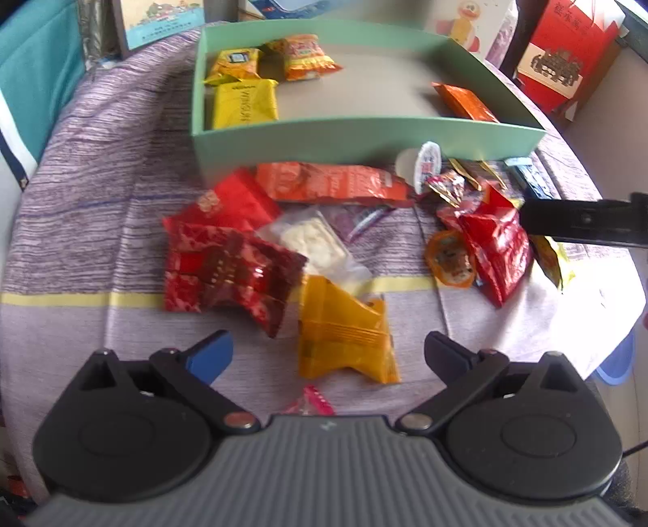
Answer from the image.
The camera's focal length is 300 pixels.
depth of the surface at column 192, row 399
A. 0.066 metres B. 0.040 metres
A

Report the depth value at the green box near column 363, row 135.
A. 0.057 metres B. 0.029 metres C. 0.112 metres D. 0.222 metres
D

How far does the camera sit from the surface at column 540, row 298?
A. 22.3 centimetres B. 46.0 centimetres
A

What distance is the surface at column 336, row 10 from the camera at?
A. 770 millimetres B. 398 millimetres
B

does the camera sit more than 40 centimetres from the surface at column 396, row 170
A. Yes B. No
B

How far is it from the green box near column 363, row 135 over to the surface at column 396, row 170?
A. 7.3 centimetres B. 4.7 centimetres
B

